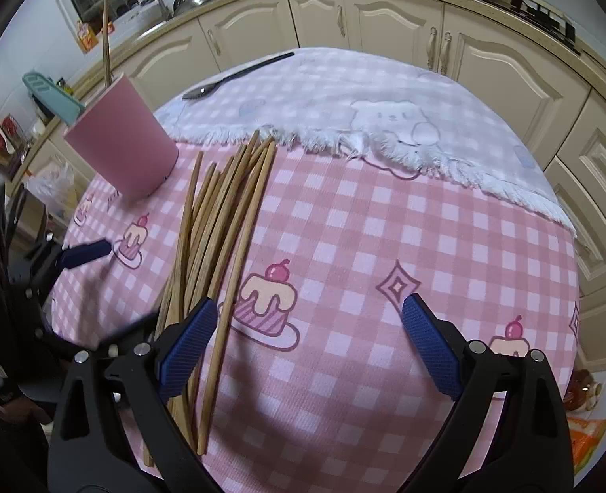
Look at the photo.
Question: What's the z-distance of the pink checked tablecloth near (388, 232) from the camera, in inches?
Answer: 5.7 in

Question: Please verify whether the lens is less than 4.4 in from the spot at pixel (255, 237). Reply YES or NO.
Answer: NO

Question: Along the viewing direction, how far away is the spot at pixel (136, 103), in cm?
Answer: 15.0 cm

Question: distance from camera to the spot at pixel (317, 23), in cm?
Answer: 72.0 cm

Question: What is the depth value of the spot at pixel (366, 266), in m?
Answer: 0.139 m

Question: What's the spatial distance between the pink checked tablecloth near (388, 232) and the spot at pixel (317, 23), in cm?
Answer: 110.3 cm

